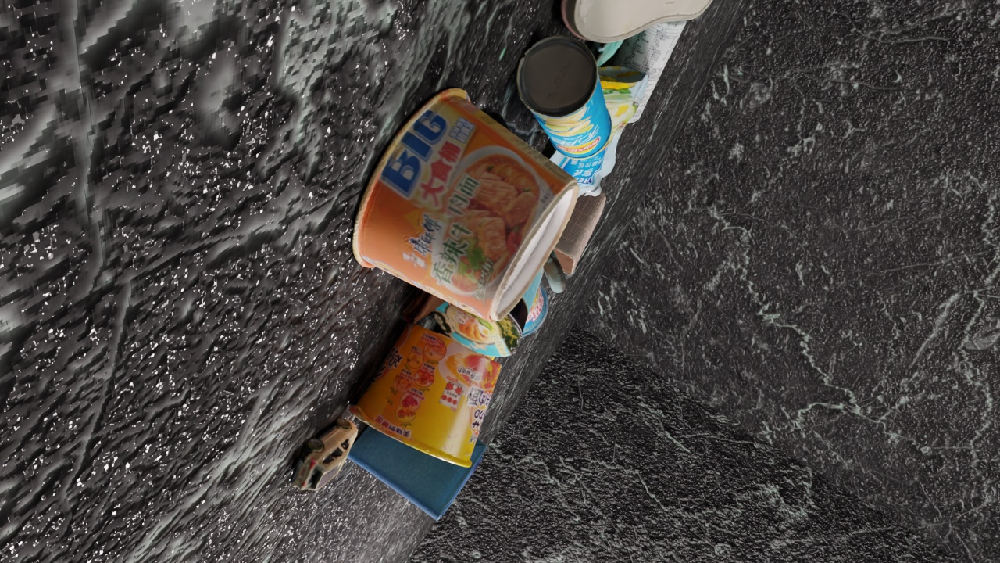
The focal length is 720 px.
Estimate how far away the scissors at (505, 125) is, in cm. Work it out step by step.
Edge pixels: (488, 109), (553, 256)
True size parallel to the image plane ≈ 14.2 cm
Size in pixels = √((553 - 488)² + (256 - 109)²) = 161 px
Depth = focal length · true size / size in pixels = 720 · 14.2 / 161 = 63.5 cm
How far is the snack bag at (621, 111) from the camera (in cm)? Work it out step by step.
Edge pixels: (644, 73), (580, 194)
True size parallel to the image plane ≈ 16.7 cm
Size in pixels = √((644 - 580)² + (194 - 73)²) = 137 px
Depth = focal length · true size / size in pixels = 720 · 16.7 / 137 = 87.8 cm
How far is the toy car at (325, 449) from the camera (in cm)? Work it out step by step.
Edge pixels: (340, 417), (307, 491)
True size parallel to the image plane ≈ 7.7 cm
Size in pixels = √((340 - 307)² + (491 - 417)²) = 81 px
Depth = focal length · true size / size in pixels = 720 · 7.7 / 81 = 68.4 cm
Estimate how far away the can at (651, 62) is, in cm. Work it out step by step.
Edge pixels: (679, 21), (629, 122)
True size parallel to the image plane ≈ 13.4 cm
Size in pixels = √((679 - 629)² + (122 - 21)²) = 113 px
Depth = focal length · true size / size in pixels = 720 · 13.4 / 113 = 85.4 cm
